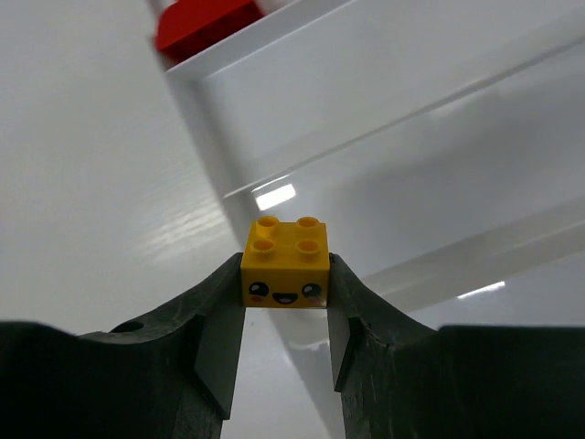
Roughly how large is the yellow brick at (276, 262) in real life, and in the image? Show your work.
Actual size: about 3.0 cm
Endpoints: (242, 262), (328, 262)
Size in the image = 328 - 242 = 86 px
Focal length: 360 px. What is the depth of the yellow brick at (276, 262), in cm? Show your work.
Depth = focal length * actual size / size in the image = 360 * 3.0 / 86 = 12.6 cm
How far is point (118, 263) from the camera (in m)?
0.269
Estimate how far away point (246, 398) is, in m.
0.271
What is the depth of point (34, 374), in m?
0.035
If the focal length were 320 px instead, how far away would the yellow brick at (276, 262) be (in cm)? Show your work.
Depth = focal length * actual size / size in the image = 320 * 3.0 / 86 = 11.2 cm
